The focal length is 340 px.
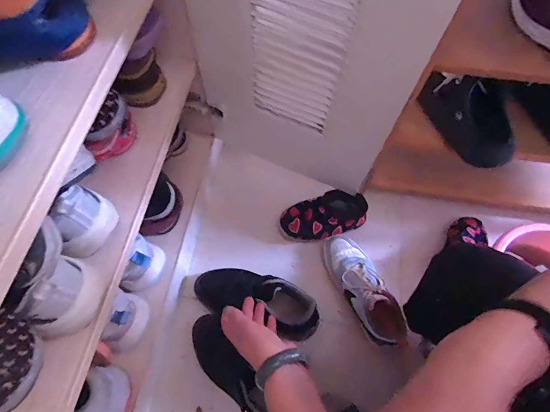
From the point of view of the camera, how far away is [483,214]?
845 mm

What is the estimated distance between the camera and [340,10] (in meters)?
0.42

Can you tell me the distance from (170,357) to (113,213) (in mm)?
387

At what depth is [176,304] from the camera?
0.74m

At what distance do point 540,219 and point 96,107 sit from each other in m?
0.97

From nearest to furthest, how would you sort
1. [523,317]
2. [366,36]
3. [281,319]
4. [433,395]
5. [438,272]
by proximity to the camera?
[433,395] < [523,317] < [366,36] < [281,319] < [438,272]

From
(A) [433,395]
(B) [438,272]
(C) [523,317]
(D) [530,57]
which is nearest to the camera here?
(A) [433,395]

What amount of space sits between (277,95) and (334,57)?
14.7cm

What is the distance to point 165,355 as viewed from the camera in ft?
2.29

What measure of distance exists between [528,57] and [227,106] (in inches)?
20.07

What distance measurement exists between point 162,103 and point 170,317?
1.448 feet

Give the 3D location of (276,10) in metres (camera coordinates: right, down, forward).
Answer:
(0.002, -0.269, 0.465)

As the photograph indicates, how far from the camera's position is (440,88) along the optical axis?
620mm

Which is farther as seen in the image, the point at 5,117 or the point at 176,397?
the point at 176,397

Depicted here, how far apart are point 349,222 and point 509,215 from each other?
409 mm

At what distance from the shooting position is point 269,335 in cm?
42.6

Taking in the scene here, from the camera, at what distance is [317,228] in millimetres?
765

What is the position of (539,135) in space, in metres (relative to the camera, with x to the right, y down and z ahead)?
(0.499, -0.133, 0.639)

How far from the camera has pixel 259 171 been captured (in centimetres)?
88.4

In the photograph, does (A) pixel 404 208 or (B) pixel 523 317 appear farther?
(A) pixel 404 208

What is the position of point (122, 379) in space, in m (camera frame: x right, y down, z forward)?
(-0.257, 0.293, 0.571)

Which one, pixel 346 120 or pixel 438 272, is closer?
pixel 346 120

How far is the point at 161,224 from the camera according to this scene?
0.66 meters
